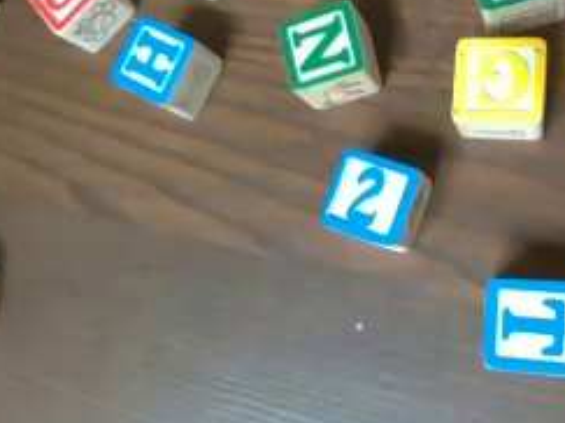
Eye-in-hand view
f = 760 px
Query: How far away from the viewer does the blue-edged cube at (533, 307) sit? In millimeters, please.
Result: 246 mm
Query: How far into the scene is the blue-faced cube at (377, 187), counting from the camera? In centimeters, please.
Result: 27.0 cm
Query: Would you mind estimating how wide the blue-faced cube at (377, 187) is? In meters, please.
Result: 0.034 m
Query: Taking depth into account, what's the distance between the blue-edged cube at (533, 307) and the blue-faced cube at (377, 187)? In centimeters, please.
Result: 6.6 cm
